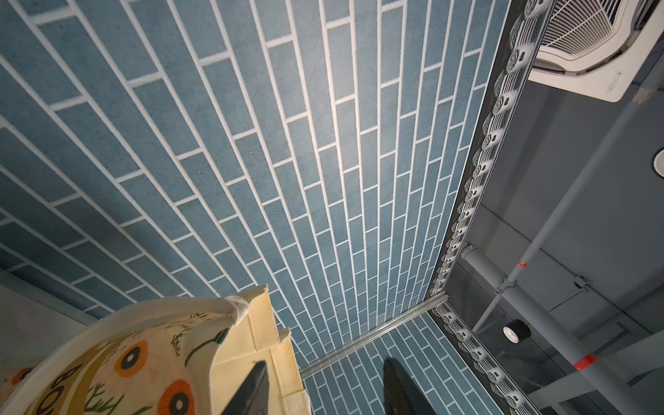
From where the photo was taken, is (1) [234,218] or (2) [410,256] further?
(2) [410,256]

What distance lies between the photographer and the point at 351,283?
73.7cm

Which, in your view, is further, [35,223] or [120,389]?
[35,223]

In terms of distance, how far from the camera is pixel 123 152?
32.0 cm

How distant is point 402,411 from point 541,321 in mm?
2602

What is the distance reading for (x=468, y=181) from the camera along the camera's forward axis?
0.66 metres

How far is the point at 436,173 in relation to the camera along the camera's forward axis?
60.2 cm

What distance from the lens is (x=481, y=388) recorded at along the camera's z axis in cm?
85.7

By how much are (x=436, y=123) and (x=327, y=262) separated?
1.266 feet

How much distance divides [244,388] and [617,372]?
3.05 m

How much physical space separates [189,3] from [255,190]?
0.24 m

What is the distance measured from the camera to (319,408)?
868 millimetres

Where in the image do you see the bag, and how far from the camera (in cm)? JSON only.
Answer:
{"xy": [116, 367], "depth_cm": 18.2}

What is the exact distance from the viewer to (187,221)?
16.08 inches

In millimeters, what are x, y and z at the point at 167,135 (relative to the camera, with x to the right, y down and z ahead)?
(-221, -89, 331)

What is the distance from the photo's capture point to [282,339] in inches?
12.73

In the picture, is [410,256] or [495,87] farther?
[410,256]

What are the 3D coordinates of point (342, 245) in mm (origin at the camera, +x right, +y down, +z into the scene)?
(25, 93, 614)
